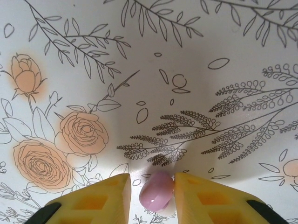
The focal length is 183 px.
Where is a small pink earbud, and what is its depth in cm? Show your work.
Location: (156, 194)
Edges: (145, 208), (170, 175)
Span in the image = sqrt((170 - 145)^2 + (208 - 175)^2) = 41 px
Real span: about 2.1 cm
Distance = focal length * real span / span in the image = 183 * 2.1 / 41 = 9.4 cm
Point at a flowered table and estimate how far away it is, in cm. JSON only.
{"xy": [195, 70], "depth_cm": 7.3}
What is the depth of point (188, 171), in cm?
9.4
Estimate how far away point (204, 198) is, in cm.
7.1
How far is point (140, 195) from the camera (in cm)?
9.3
